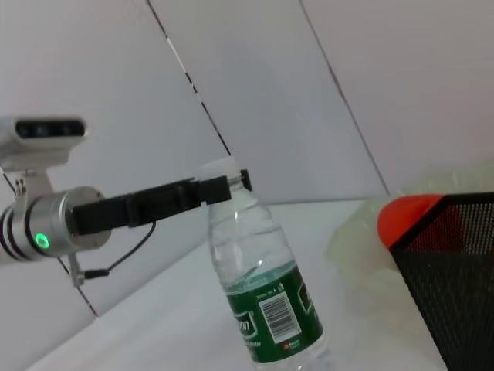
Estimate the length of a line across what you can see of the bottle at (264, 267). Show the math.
Real span ~ 6.6 cm
Edges: (221, 285), (293, 256)
Apparent span = sqrt((293 - 221)**2 + (285 - 256)**2) = 78 px
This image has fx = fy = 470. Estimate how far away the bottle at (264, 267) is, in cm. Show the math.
Depth = focal length * real span / apparent span = 470 * 6.6 / 78 = 39.8 cm
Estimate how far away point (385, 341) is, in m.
0.416
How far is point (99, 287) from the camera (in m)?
0.912
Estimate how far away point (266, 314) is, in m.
0.379
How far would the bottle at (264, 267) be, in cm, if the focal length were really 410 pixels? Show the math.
Depth = focal length * real span / apparent span = 410 * 6.6 / 78 = 34.7 cm
